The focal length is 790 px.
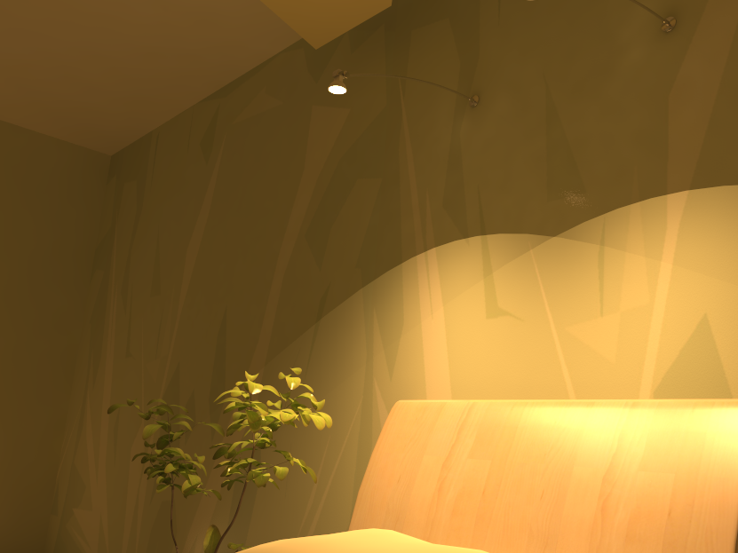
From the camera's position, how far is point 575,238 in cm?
199

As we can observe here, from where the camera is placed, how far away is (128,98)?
13.0 ft

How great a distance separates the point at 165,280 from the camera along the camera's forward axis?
3788mm

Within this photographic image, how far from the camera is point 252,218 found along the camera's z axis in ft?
10.7

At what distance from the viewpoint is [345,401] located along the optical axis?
8.32ft

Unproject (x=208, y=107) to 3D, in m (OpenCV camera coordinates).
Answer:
(-0.79, -0.83, 3.84)

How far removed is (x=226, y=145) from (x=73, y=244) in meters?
1.50

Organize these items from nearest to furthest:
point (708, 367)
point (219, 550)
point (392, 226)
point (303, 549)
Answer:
point (303, 549)
point (708, 367)
point (392, 226)
point (219, 550)

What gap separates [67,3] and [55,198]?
1.64m

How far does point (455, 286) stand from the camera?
7.45ft

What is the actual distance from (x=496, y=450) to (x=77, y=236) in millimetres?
3439

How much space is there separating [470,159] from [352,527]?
1.10m

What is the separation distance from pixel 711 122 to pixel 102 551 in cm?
322

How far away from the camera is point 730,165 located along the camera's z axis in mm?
1718

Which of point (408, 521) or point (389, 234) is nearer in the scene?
point (408, 521)

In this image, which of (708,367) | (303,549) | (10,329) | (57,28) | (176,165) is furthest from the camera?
(10,329)

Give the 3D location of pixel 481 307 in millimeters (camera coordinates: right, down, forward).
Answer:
(309, 86, 2173)

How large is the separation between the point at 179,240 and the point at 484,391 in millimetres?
2114

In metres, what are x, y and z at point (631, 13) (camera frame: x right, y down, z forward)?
(0.66, -0.66, 2.01)

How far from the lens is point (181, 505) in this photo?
3199 mm

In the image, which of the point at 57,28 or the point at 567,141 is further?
the point at 57,28

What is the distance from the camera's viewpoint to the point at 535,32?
2.25 m

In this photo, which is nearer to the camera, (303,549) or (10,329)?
(303,549)
